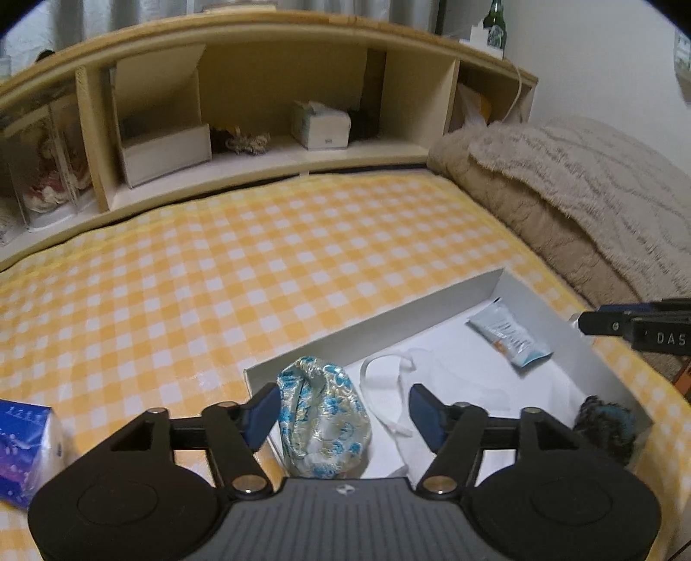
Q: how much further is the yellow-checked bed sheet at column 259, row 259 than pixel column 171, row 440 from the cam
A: about 12.0 inches
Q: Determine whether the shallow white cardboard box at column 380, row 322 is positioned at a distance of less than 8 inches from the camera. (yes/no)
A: no
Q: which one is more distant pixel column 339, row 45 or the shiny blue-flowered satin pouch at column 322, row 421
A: pixel column 339, row 45
